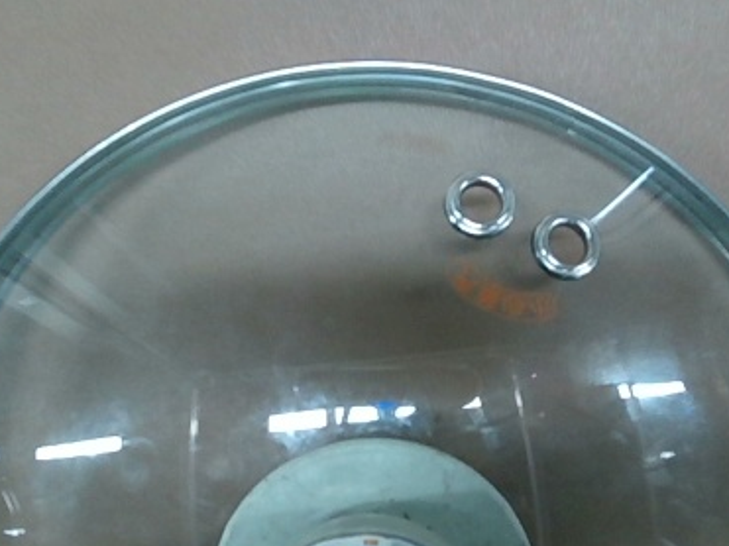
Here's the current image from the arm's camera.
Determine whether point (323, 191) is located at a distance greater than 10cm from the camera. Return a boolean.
True
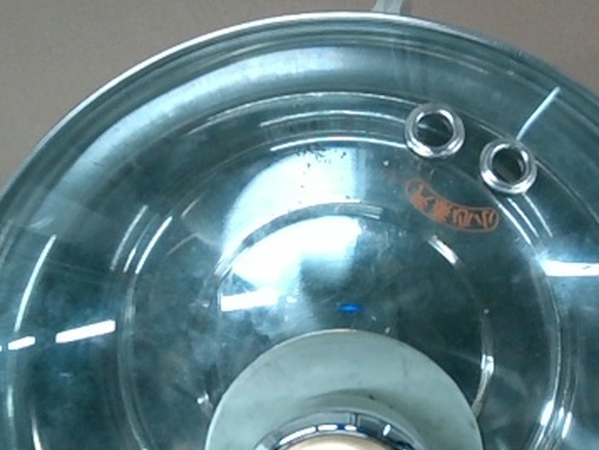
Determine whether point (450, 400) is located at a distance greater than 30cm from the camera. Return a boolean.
False
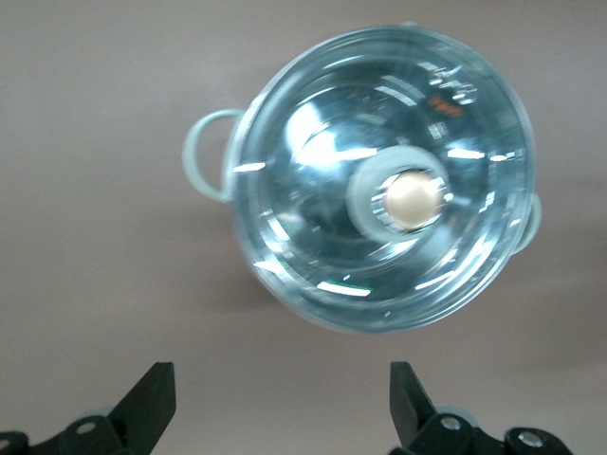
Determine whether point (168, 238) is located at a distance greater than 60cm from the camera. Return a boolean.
False
